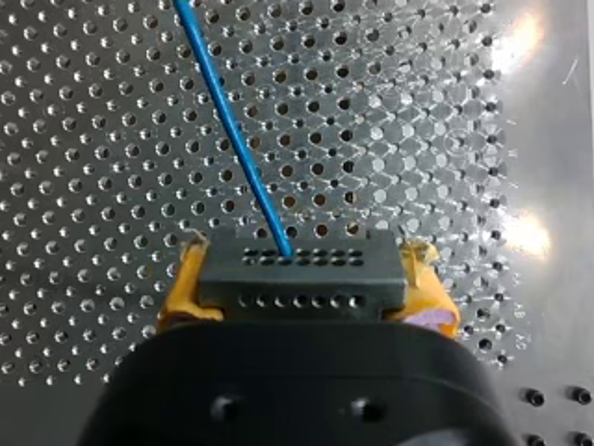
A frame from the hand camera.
> Compute the depth of the spot at (x=270, y=56) in camera coordinates.
About 35.8 cm
> Compute the depth of the spot at (x=385, y=112) in camera coordinates.
About 35.5 cm
> Compute the depth of the spot at (x=576, y=86) in camera coordinates.
About 34.7 cm
> Compute the depth of the spot at (x=247, y=209) in camera coordinates.
About 36.5 cm
